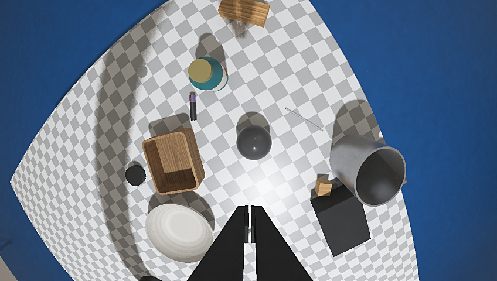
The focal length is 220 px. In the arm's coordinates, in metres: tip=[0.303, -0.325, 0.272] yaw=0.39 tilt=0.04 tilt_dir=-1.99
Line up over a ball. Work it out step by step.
Ball: pixel (254, 142)
Going straight down, the gripper lands at: (253, 140)
Offset right in the picture ~ 0.001 m
Offset up in the picture ~ -0.003 m
Picture right, in the arm's axes = (cos(yaw), sin(yaw)) = (cos(0.39), sin(0.39)) = (0.925, 0.380)
Picture up, in the arm's axes = (-sin(yaw), cos(yaw)) = (-0.380, 0.925)
Move = offset right * picture right + offset up * picture up = 0.001 * (0.925, 0.380) + (-0.003) * (-0.380, 0.925) = (0.002, -0.002) m
Goal = tip + move = (0.303, -0.325) + (0.002, -0.002) = (0.305, -0.327) m
Distance to move = sqrt(0.002**2 + (-0.002)**2) = 0.003 m
Lined up before the move (within 0.02 m)? 0.003 < 0.02, so yes
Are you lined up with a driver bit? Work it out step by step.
Driver bit: pixel (304, 119)
Going straight down, the gripper lands at: (253, 140)
Offset right in the picture ~ 0.087 m
Offset up in the picture ~ 0.027 m
Picture right, in the arm's axes = (cos(yaw), sin(yaw)) = (cos(0.39), sin(0.39)) = (0.925, 0.380)
Picture up, in the arm's axes = (-sin(yaw), cos(yaw)) = (-0.380, 0.925)
Move = offset right * picture right + offset up * picture up = 0.087 * (0.925, 0.380) + 0.027 * (-0.380, 0.925) = (0.070, 0.058) m
Goal = tip + move = (0.303, -0.325) + (0.070, 0.058) = (0.373, -0.267) m
Distance to move = sqrt(0.070**2 + 0.058**2) = 0.091 m
Lined up (within 0.02 m)? 0.091 >= 0.02, so no
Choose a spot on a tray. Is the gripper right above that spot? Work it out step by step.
Tray: pixel (174, 161)
Going straight down, the gripper lands at: (253, 140)
Offset right in the picture ~ -0.145 m
Offset up in the picture ~ -0.051 m
Picture right, in the arm's axes = (cos(yaw), sin(yaw)) = (cos(0.39), sin(0.39)) = (0.925, 0.380)
Picture up, in the arm's axes = (-sin(yaw), cos(yaw)) = (-0.380, 0.925)
Move = offset right * picture right + offset up * picture up = -0.145 * (0.925, 0.380) + (-0.051) * (-0.380, 0.925) = (-0.115, -0.102) m
Goal = tip + move = (0.303, -0.325) + (-0.115, -0.102) = (0.188, -0.427) m
Distance to move = sqrt((-0.115)**2 + (-0.102)**2) = 0.154 m
Lined up (within 0.02 m)? 0.154 >= 0.02, so no
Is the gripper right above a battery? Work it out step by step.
Battery: pixel (193, 108)
Going straight down, the gripper lands at: (253, 140)
Offset right in the picture ~ -0.103 m
Offset up in the picture ~ 0.047 m
Picture right, in the arm's axes = (cos(yaw), sin(yaw)) = (cos(0.39), sin(0.39)) = (0.925, 0.380)
Picture up, in the arm's axes = (-sin(yaw), cos(yaw)) = (-0.380, 0.925)
Move = offset right * picture right + offset up * picture up = -0.103 * (0.925, 0.380) + 0.047 * (-0.380, 0.925) = (-0.113, 0.004) m
Goal = tip + move = (0.303, -0.325) + (-0.113, 0.004) = (0.190, -0.321) m
Distance to move = sqrt((-0.113)**2 + 0.004**2) = 0.113 m
Lined up (within 0.02 m)? 0.113 >= 0.02, so no
